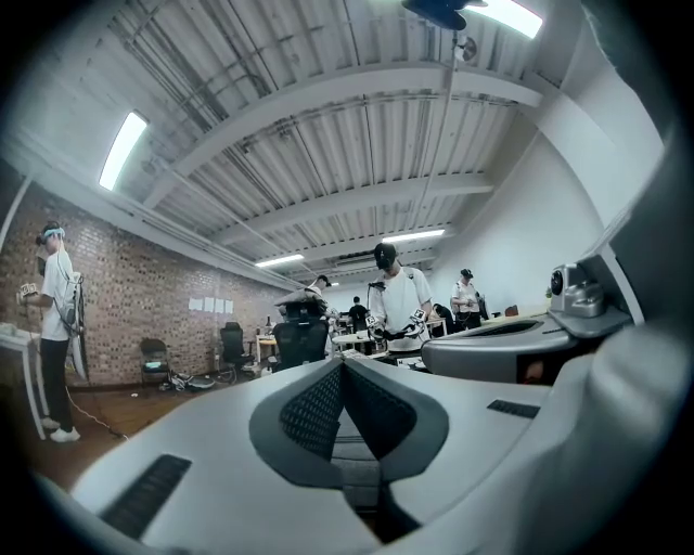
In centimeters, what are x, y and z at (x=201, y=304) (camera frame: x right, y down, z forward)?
(-284.7, 62.5, 265.0)

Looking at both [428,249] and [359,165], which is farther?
[428,249]

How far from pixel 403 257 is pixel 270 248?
3.755 meters

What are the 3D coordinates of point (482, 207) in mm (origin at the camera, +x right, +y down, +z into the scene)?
(2737, -1293, 2522)

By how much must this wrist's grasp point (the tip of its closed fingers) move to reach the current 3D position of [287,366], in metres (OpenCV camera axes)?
(-0.510, 0.805, 1.220)

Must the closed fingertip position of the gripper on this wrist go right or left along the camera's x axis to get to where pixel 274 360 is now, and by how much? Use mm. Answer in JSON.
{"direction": "left", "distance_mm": 708}

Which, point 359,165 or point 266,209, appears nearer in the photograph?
point 359,165

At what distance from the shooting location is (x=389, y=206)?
3011 millimetres

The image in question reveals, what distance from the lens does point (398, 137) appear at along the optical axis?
5.333ft

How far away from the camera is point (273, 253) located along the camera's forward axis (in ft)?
13.978

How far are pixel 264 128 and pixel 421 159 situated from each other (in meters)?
2.090

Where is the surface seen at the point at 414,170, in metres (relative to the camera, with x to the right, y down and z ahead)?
(1.110, -1.588, 2.171)

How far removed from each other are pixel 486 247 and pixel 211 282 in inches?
231.92

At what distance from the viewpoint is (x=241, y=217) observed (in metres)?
2.708

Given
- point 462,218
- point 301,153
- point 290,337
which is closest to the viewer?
point 290,337

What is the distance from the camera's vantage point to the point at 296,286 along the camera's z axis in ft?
16.426

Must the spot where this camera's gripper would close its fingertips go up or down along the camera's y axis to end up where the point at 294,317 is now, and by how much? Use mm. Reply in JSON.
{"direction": "down", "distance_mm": 345}

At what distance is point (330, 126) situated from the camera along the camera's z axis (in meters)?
1.455

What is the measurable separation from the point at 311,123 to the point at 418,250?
4261 millimetres

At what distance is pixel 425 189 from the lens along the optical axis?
6.749ft

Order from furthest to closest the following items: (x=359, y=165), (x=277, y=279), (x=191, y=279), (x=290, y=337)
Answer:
(x=277, y=279) > (x=191, y=279) > (x=359, y=165) > (x=290, y=337)

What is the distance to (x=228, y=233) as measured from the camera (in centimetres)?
284.4

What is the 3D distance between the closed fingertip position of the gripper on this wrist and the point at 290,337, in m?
1.442

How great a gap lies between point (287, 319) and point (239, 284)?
10.729ft

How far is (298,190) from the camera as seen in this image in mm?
2363

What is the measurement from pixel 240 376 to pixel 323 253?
3.435 meters

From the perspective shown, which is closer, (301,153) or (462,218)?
(301,153)
